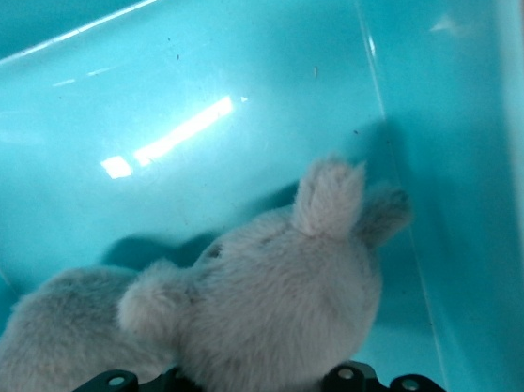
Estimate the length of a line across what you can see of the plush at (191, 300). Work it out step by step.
Actual size ≈ 14.1 cm
Edge pixels: (22, 300), (378, 300)
Apparent size = 378 - 22 = 356 px
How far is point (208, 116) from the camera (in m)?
0.162
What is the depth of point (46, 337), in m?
0.133
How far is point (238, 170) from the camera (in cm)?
17.1
